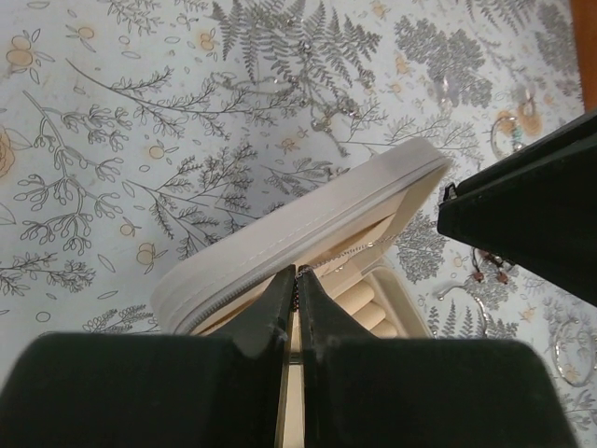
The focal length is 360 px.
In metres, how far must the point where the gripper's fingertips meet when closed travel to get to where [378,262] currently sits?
0.124

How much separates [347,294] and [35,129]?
0.219 meters

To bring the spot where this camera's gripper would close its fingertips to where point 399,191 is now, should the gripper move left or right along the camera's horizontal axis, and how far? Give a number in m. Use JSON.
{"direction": "right", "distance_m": 0.048}

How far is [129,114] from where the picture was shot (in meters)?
0.235

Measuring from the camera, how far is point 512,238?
0.416 feet

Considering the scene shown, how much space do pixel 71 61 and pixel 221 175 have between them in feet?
0.383

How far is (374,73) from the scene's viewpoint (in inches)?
12.86

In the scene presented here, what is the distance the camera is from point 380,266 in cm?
25.9

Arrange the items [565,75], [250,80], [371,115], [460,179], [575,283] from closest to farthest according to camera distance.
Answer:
[575,283]
[250,80]
[371,115]
[460,179]
[565,75]

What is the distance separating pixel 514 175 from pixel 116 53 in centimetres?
24.9

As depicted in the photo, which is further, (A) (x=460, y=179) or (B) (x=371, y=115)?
(A) (x=460, y=179)

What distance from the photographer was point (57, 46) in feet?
0.740

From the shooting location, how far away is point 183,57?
0.844 feet

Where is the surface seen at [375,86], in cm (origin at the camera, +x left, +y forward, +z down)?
(-6.7, 32.4, -12.8)

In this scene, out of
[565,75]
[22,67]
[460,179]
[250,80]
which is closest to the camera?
[22,67]

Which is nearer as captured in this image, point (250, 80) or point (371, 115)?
point (250, 80)

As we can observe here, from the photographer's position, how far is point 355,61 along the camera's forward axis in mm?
320

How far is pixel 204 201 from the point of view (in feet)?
0.803

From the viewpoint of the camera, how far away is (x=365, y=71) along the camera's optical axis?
0.322 m

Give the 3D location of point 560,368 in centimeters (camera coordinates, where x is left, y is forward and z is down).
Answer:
(-25.5, 35.2, 13.7)

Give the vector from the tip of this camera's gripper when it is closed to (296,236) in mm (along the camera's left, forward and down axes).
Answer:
(-2, -14, -16)

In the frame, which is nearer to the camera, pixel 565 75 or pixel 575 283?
pixel 575 283

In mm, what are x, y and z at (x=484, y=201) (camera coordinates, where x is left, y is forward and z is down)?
(-65, 127, -10)

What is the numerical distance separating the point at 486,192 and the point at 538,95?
15.56 inches

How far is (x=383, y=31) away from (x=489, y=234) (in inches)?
11.11

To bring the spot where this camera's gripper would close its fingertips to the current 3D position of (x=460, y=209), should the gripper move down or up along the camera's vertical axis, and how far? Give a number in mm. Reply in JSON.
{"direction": "up", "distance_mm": 26}

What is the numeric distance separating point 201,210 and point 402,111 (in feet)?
0.674
